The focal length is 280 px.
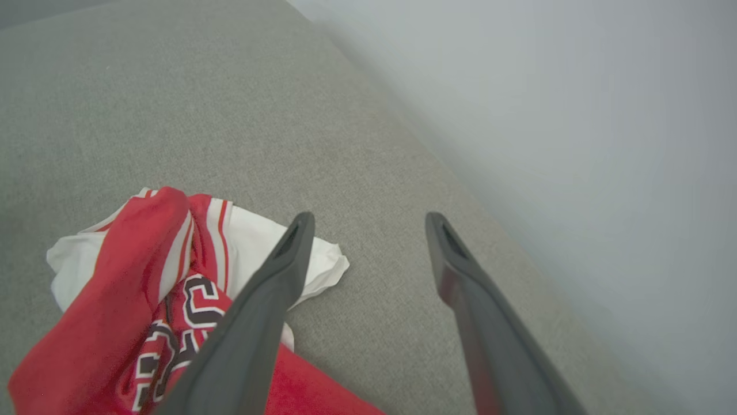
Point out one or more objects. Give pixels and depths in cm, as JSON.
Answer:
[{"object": "garment", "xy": [143, 277], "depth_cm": 16.7}]

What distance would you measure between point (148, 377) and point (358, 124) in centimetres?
29.7

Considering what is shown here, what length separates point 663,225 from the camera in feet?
0.951

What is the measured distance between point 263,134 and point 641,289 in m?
0.490

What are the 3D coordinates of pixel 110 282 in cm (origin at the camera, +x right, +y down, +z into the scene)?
(-14.4, 4.3, 15.1)

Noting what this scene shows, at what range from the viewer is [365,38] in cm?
55.0

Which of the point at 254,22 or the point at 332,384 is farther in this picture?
the point at 254,22

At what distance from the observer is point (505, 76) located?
36.2 centimetres

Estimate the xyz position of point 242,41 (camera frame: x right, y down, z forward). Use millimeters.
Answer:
(-173, -227, 382)

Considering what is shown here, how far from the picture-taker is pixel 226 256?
8.65 inches

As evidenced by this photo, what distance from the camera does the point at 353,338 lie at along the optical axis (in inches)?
8.59

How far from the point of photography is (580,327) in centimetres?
27.2

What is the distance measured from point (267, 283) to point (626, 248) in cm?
42.7

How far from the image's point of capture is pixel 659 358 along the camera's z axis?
0.349 meters

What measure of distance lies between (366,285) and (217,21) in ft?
1.409

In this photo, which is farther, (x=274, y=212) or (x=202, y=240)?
(x=274, y=212)

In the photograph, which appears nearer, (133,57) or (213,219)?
(213,219)

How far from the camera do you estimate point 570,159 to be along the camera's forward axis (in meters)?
0.341
